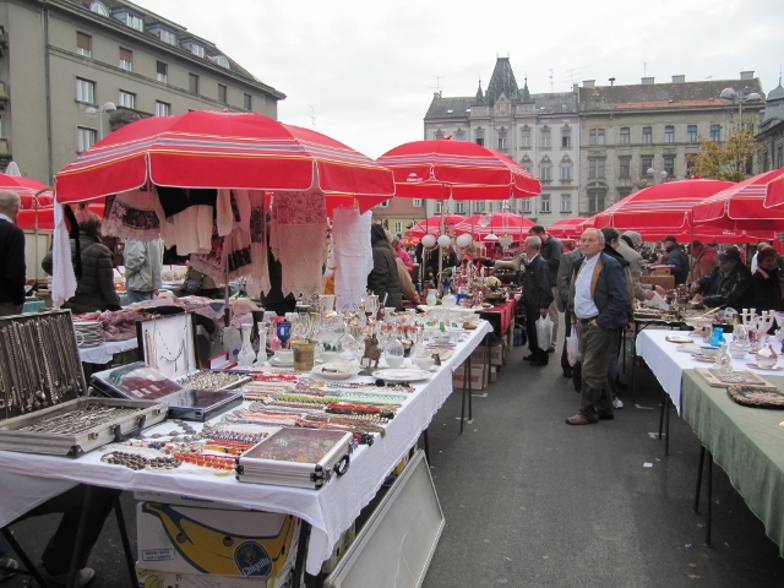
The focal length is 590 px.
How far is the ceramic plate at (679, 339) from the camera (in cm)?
506.4
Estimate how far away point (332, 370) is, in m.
3.377
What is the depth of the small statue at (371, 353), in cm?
359.2
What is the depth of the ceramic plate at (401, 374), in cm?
337.8
